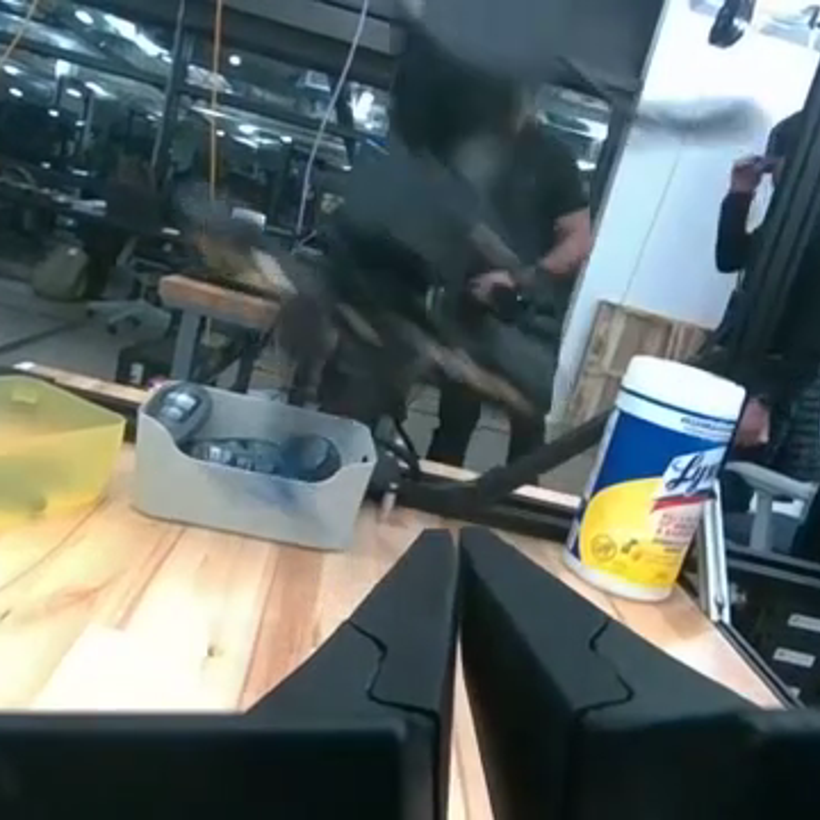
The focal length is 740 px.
If the camera had to face away from the white canister, which way would it rotate, right or left?
[A] left [B] right
[A] left
Suppose someone pokes the white canister so it slides right in the picture; does it go away from the centre or toward the centre of the frame?
[A] away from the centre [B] toward the centre
[A] away from the centre
